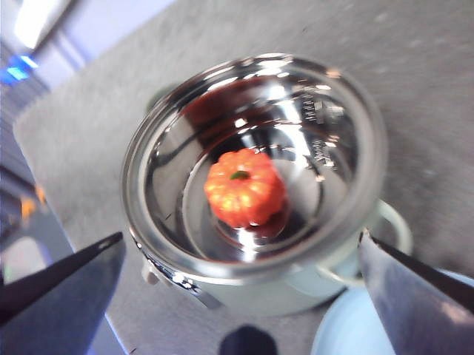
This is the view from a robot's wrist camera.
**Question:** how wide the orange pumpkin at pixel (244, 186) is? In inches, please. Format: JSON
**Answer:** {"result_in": 2.8}

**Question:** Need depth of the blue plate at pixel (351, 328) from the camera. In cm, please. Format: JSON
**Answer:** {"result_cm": 31.6}

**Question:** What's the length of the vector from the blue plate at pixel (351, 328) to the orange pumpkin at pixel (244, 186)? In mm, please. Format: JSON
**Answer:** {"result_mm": 168}

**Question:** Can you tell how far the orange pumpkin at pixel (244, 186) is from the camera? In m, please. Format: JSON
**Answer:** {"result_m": 0.308}

